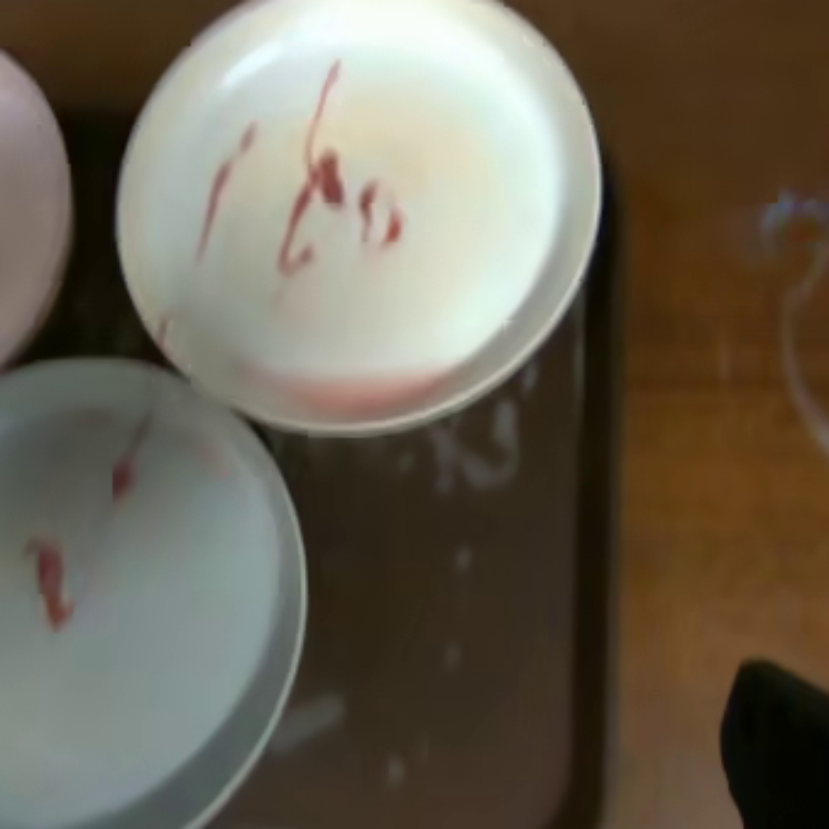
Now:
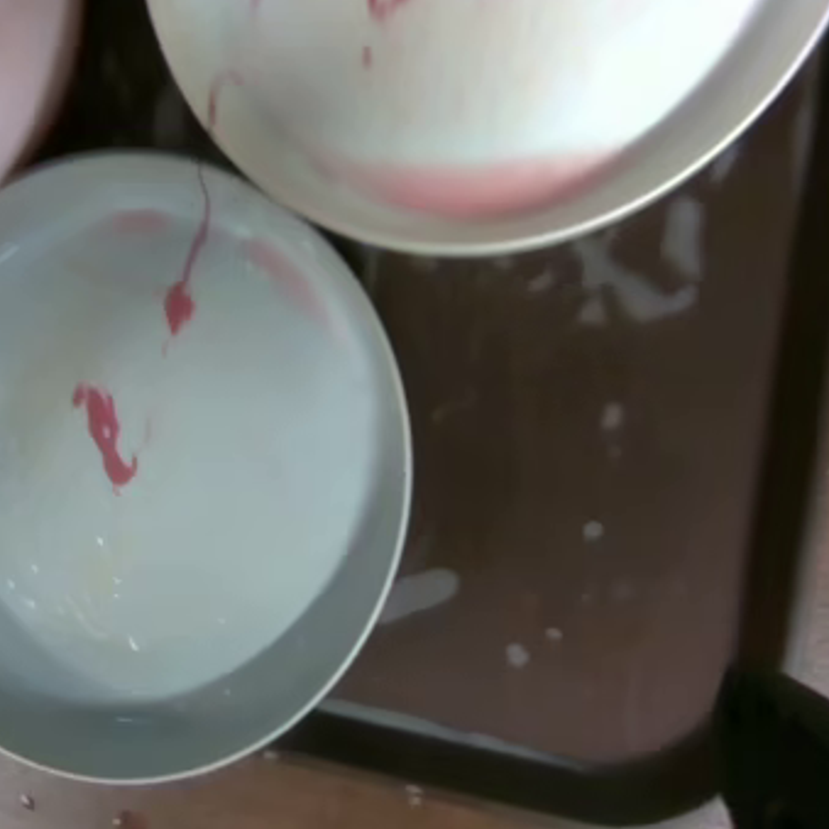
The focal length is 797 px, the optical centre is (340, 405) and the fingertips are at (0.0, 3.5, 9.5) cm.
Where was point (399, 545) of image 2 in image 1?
[292, 672]
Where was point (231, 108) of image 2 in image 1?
[177, 331]
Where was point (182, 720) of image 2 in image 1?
out of view
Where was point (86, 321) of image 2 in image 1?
[44, 489]
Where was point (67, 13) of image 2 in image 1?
[58, 263]
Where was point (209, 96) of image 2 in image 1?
[160, 322]
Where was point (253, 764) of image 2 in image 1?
out of view
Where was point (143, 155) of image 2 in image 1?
[106, 362]
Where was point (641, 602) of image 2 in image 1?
[494, 717]
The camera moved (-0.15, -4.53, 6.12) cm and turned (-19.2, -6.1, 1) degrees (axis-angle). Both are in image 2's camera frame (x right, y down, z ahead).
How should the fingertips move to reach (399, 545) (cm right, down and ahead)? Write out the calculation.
In image 1: (292, 672)
Lens distortion: small
Without the rotation = (292, 672) rotated by (19.2, 6.1, -1) degrees = (380, 395)
Disparity in y = 395 - 545 = -150 px
Pixels from centre = 395 - 405 = -10 px
Depth = (focal length * move down - pixels from centre * move ahead) / disparity = (797 * (-4.53) - (-10) * 6.12) / (-150) = (-3610.41 - (-61.2)) / (-150) = -3549.21 / (-150) = 23.7 cm
Right of the camera = (x - centre x) * depth / focal length = (399 - 340) * 23.7 / 797 = 1.8 cm
Down from the camera = (y - centre y) * depth / focal length = (545 - 405) * 23.7 / 797 = 4.2 cm
Offset = (right, down, depth) - fingertips = (1.8, 4.2, 23.7) - (0.0, 3.5, 9.5) = (1.8, 0.7, 14.2) cm
Is that point where the fingertips would close? no
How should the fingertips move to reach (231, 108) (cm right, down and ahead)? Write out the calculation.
In image 1: (177, 331)
Lens distortion: small
Without the rotation = (177, 331) rotated by (19.2, 6.1, -1) degrees = (250, 48)
Disparity in y = 48 - 108 = -60 px
Pixels from centre = 48 - 405 = -357 px
Depth = (focal length * move down - pixels from centre * move ahead) / disparity = (797 * (-4.53) - (-357) * 6.12) / (-60) = (-3610.41 - (-2184.84)) / (-60) = -1425.57 / (-60) = 23.8 cm
Right of the camera = (x - centre x) * depth / focal length = (231 - 340) * 23.8 / 797 = -3.3 cm
Down from the camera = (y - centre y) * depth / focal length = (108 - 405) * 23.8 / 797 = -8.9 cm
Offset = (right, down, depth) - fingertips = (-3.3, -8.9, 23.8) - (0.0, 3.5, 9.5) = (-3.3, -12.4, 14.3) cm
Is that point where the fingertips would close? no
